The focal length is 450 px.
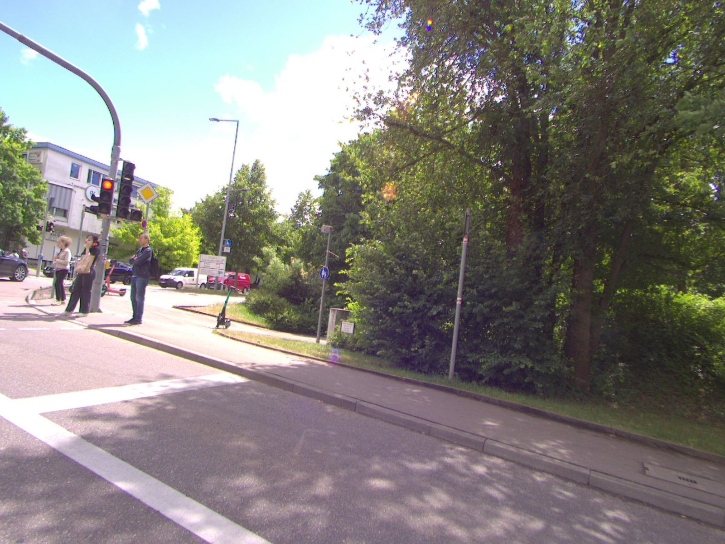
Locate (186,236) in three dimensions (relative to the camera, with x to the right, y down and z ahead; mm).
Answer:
(-17992, -3426, 44851)

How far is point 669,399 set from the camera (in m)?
9.56

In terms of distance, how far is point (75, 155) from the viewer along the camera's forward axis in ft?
132

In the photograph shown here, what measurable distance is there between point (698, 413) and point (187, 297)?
18.9 m

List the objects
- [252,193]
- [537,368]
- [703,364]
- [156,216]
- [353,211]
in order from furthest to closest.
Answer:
1. [156,216]
2. [252,193]
3. [353,211]
4. [703,364]
5. [537,368]

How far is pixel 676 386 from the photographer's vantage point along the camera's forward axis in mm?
9985

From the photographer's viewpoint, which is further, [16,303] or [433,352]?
[16,303]

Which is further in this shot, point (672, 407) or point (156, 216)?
point (156, 216)

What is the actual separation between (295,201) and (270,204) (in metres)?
8.98

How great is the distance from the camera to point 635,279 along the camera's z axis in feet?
34.9

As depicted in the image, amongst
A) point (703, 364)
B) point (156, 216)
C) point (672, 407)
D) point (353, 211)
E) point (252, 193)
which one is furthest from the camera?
point (156, 216)

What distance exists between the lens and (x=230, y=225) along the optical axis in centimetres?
2760

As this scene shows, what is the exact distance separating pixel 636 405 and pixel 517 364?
3037 mm

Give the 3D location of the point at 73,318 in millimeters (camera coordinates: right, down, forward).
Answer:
(-6264, 964, 9396)

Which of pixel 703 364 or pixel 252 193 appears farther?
pixel 252 193

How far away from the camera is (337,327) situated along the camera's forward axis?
15828 millimetres

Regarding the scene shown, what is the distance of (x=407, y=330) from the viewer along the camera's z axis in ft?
29.1

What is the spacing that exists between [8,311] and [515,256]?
1113 cm

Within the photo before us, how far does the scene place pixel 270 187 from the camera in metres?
29.2

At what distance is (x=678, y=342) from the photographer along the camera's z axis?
35.8 feet

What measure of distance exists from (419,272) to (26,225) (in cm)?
3475

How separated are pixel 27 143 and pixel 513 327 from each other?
38261 millimetres

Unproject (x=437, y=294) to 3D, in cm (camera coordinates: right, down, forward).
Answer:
(143, 42, 865)
